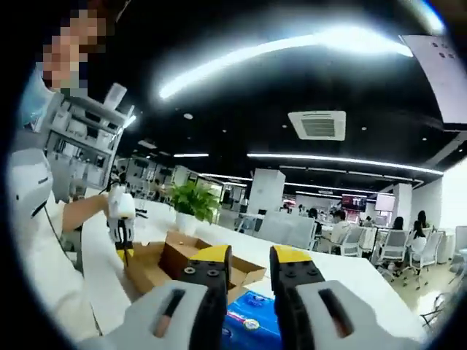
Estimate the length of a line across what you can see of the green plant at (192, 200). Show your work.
True span ≈ 18.4 cm
Opposite edges: (187, 214), (199, 186)
Span in the image = √((199 − 187)² + (214 − 186)²) = 30 px
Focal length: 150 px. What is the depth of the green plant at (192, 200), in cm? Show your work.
Depth = focal length × true span / span in the image = 150 × 18.4 / 30 = 92.0 cm
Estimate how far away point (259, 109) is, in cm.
256.6
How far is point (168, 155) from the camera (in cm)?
518.9
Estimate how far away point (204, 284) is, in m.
0.060
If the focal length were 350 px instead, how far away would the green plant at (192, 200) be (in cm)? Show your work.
Depth = focal length × true span / span in the image = 350 × 18.4 / 30 = 214.7 cm
